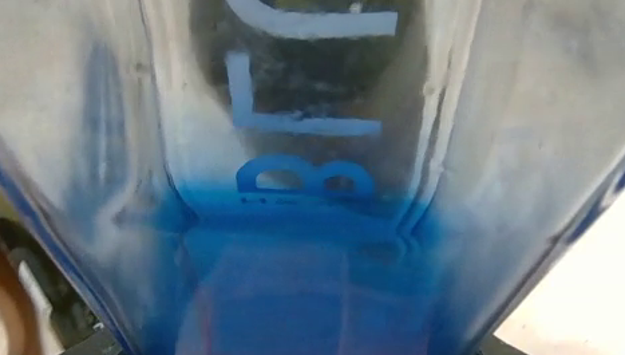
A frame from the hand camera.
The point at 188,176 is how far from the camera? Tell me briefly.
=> 7.0 centimetres or so.
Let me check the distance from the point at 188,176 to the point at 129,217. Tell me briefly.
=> roughly 1.0 centimetres
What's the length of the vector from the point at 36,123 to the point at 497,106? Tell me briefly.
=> Looks like 5.3 centimetres.
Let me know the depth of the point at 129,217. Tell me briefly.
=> The camera is 7.3 centimetres from the point at 129,217.
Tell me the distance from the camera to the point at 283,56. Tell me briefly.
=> It's about 6.4 centimetres away.
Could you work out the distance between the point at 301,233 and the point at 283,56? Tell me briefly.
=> About 2.3 centimetres apart.
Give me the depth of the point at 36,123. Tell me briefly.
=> It's about 6.7 centimetres away.
